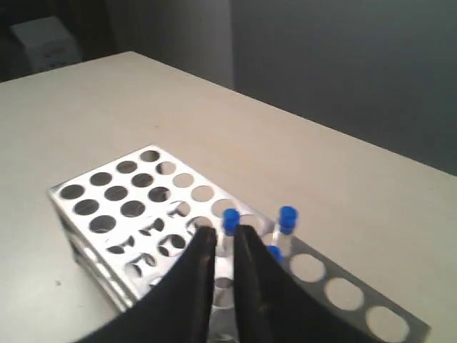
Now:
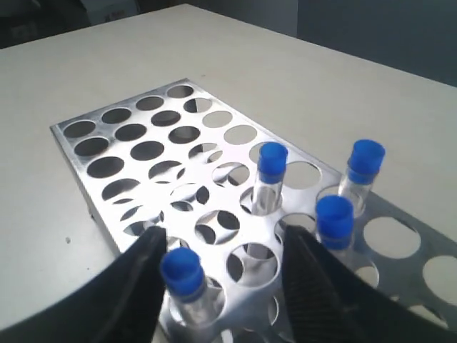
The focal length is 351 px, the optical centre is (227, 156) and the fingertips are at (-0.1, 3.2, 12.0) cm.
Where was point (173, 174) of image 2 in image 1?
[155, 227]
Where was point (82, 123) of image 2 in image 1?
[73, 187]
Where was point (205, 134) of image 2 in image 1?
[175, 193]
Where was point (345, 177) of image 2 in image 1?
[276, 226]
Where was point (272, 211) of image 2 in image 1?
[231, 253]
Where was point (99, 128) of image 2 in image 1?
[89, 191]
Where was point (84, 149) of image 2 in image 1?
[80, 209]
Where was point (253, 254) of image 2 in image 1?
[219, 286]
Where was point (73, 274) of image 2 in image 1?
[68, 311]
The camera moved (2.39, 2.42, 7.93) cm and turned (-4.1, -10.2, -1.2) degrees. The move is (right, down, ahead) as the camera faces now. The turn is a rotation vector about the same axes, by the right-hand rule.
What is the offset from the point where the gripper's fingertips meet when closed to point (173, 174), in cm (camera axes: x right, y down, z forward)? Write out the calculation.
Same point in image 1: (155, 227)
Lens distortion: small
Without the rotation = (155, 227) rotated by (4.1, 10.2, 1.2) degrees = (218, 199)
Shift in x = 218 − 173 = 45 px
Pixels from centre = 218 − 227 = -9 px
Depth = (focal length × move right − pixels from centre × move ahead) ÷ shift = (351 × 2.39 − (-9) × 7.93) ÷ 45 = (838.89 − (-71.37)) ÷ 45 = 910.26 ÷ 45 = 20.2 cm
Right of the camera = (x − centre x) × depth ÷ focal length = (173 − 227) × 20.2 ÷ 351 = -3.1 cm
Down from the camera = (y − centre y) × depth ÷ focal length = (174 − 156) × 20.2 ÷ 351 = 1.0 cm
From the fingertips = (right, down, depth) − fingertips = (-3.1, 1.0, 20.2) − (-0.1, 3.2, 12.0) = (-3.0, -2.2, 8.2) cm
Between the fingers? no
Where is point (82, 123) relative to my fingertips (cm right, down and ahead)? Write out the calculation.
Same point in image 1: (73, 187)
Lens distortion: small
Without the rotation = (73, 187) rotated by (4.1, 10.2, 1.2) degrees = (143, 158)
Shift in x = 143 − 82 = 61 px
Pixels from centre = 143 − 227 = -84 px
Depth = (focal length × move right − pixels from centre × move ahead) ÷ shift = (351 × 2.39 − (-84) × 7.93) ÷ 61 = (838.89 − (-666.12)) ÷ 61 = 1505.01 ÷ 61 = 24.7 cm
Right of the camera = (x − centre x) × depth ÷ focal length = (82 − 227) × 24.7 ÷ 351 = -10.2 cm
Down from the camera = (y − centre y) × depth ÷ focal length = (123 − 156) × 24.7 ÷ 351 = -2.3 cm
From the fingertips = (right, down, depth) − fingertips = (-10.2, -2.3, 24.7) − (-0.1, 3.2, 12.0) = (-10.1, -5.5, 12.7) cm
Between the fingers? no
